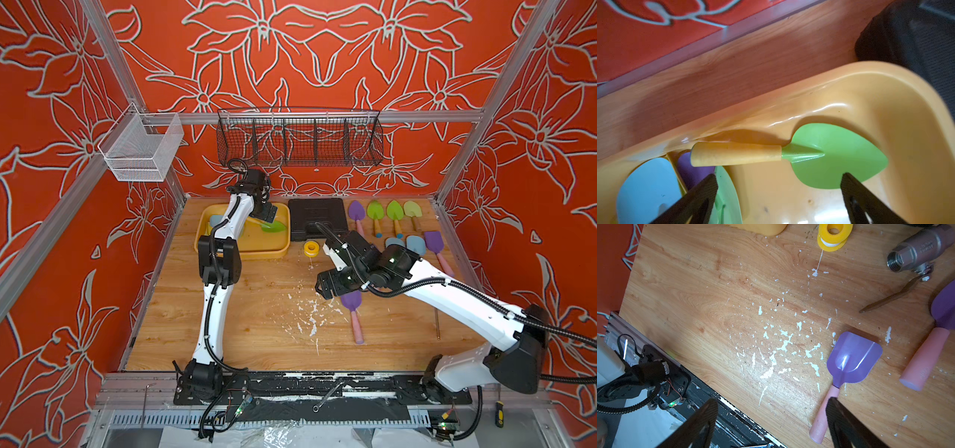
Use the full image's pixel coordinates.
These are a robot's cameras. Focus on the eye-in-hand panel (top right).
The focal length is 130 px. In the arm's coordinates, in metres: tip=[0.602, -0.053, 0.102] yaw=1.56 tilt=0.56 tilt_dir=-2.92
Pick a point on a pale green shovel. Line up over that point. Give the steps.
Pale green shovel: at (727, 193)
Going straight down, the gripper lands at: (785, 156)
Offset right in the picture ≈ -0.072 m
Offset up in the picture ≈ -0.043 m
Picture right, in the arm's axes = (cos(yaw), sin(yaw)) = (cos(1.56), sin(1.56)) = (0.011, 1.000)
Picture up, in the arm's axes = (-sin(yaw), cos(yaw)) = (-1.000, 0.011)
Move = offset right · picture right + offset up · picture up = -0.072 · (0.011, 1.000) + (-0.043) · (-1.000, 0.011) = (0.042, -0.072) m
New position = tip + move = (0.602, -0.053) + (0.042, -0.072) = (0.644, -0.125) m
Distance to move = √(0.042² + (-0.072)²) = 0.083 m
Lined up already (within 0.02 m)? 0.083 ≥ 0.02, so no
